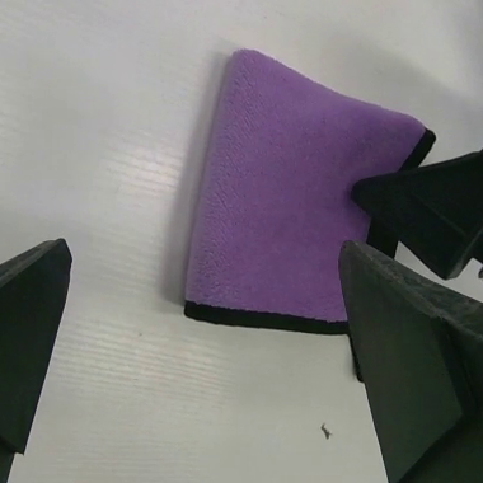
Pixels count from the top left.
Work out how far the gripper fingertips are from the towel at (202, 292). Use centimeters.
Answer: 12.5
